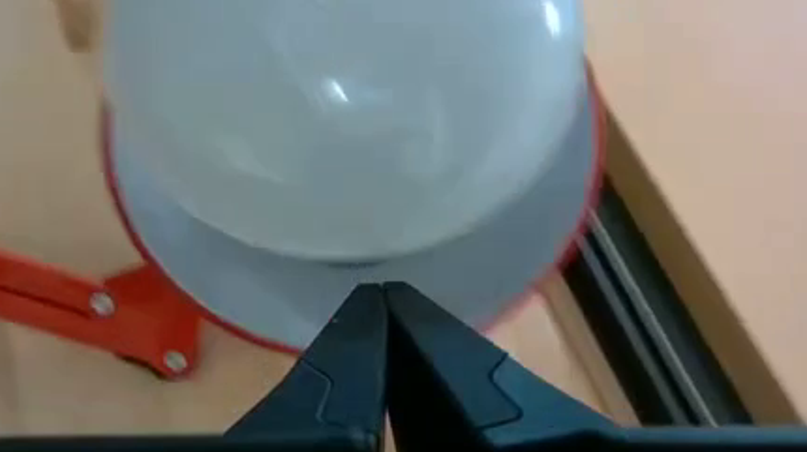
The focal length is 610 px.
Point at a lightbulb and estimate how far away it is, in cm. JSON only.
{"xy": [346, 70], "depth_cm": 11.1}
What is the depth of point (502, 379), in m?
0.069
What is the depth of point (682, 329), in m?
0.316
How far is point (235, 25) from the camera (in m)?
0.111
